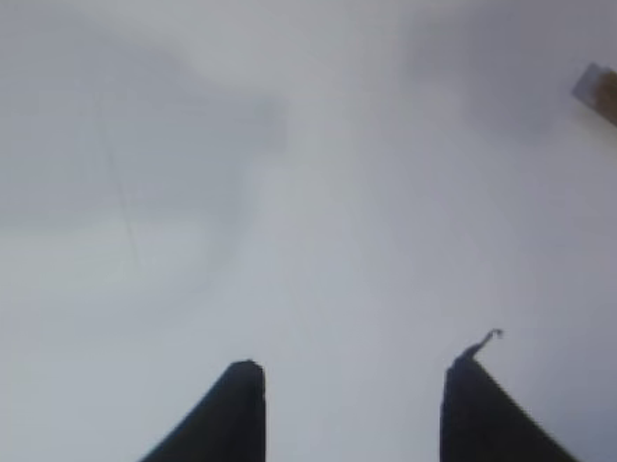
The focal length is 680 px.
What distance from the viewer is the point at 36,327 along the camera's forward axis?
26.3cm

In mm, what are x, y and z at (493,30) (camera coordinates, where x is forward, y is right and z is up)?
(254, 69, 75)

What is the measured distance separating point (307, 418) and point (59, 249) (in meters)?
0.114

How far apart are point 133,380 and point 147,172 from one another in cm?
8.0

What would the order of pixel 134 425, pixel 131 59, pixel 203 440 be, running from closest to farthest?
pixel 203 440 < pixel 131 59 < pixel 134 425

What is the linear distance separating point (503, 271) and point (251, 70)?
0.407ft

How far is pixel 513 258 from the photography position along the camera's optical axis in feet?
0.879

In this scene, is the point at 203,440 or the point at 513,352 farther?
the point at 513,352

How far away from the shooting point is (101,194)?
0.256 metres

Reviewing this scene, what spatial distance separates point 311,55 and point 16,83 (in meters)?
0.105

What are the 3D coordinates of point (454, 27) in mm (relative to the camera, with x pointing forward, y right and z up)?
(253, 54, 76)

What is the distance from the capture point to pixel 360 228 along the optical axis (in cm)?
26.3

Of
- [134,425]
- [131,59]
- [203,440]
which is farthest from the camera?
[134,425]

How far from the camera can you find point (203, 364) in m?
0.268

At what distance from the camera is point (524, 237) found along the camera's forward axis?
267mm

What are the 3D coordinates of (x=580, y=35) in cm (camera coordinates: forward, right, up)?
(25.6, 10.3, 7.4)

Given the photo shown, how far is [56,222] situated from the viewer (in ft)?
0.843

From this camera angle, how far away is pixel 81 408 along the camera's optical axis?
26.8 cm

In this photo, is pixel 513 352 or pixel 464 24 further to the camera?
pixel 513 352

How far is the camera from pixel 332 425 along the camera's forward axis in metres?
0.275

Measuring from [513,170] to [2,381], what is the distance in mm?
209

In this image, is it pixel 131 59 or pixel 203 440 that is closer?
pixel 203 440

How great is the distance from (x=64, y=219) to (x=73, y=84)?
0.160 feet
